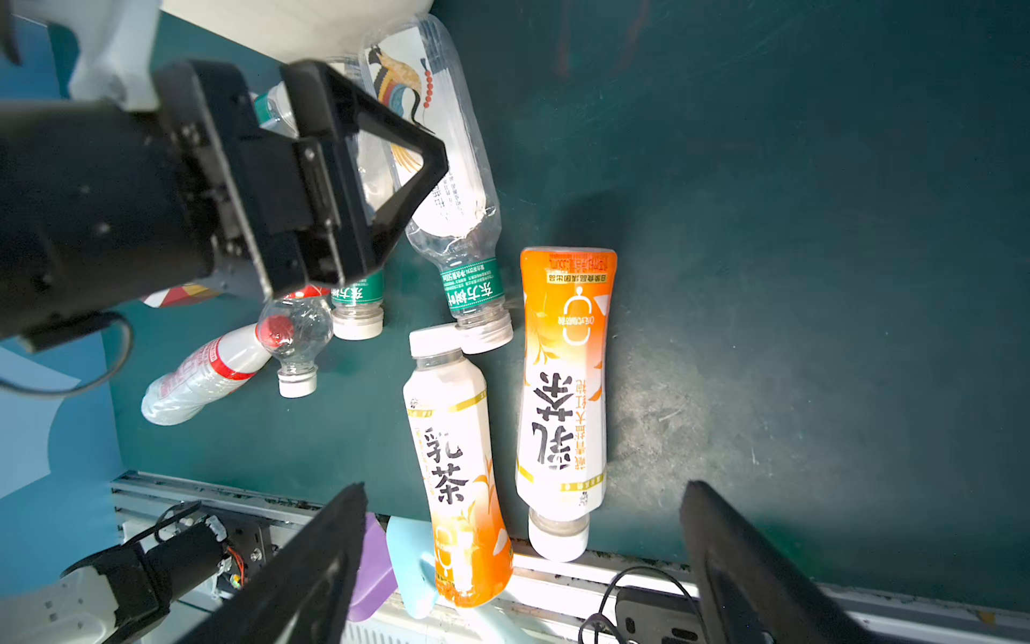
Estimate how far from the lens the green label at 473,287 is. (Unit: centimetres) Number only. 24.7
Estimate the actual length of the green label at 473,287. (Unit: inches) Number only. 1.5
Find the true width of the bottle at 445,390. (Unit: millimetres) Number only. 51
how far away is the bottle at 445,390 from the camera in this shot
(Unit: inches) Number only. 10.0
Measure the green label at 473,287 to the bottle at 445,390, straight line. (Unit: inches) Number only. 2.8
